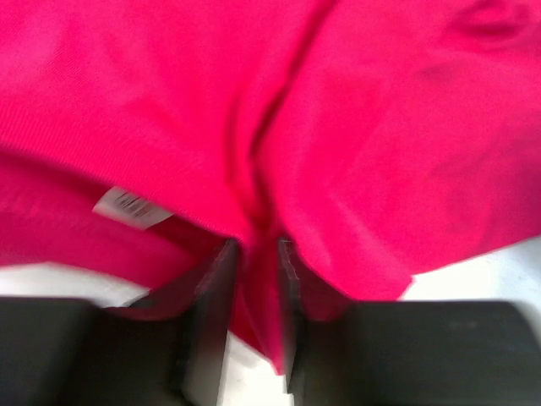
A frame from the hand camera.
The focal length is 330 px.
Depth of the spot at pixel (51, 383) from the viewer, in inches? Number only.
1.2
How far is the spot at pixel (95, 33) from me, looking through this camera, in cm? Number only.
12.3
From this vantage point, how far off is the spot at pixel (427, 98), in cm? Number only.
17.7
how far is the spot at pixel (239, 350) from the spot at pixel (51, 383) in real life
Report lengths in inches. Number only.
6.4
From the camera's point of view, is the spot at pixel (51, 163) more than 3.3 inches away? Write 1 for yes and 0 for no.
1
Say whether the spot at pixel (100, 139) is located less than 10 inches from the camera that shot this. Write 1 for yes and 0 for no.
1
